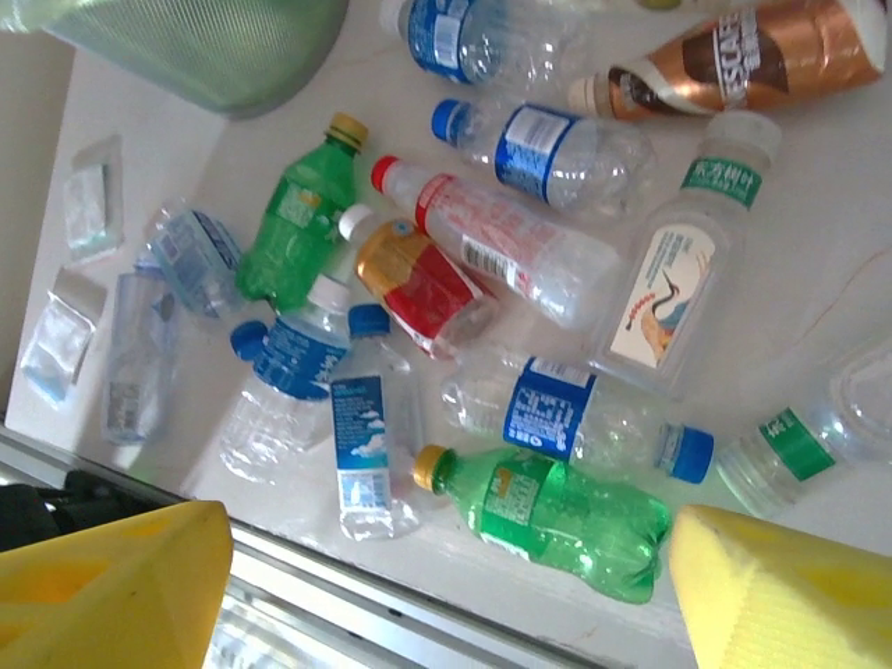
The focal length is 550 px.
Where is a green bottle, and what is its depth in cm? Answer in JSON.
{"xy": [574, 523], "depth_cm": 30.3}
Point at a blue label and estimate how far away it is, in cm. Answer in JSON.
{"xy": [549, 400], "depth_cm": 31.2}
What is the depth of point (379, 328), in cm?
39.5
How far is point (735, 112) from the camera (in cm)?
30.1
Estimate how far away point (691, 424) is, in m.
0.330
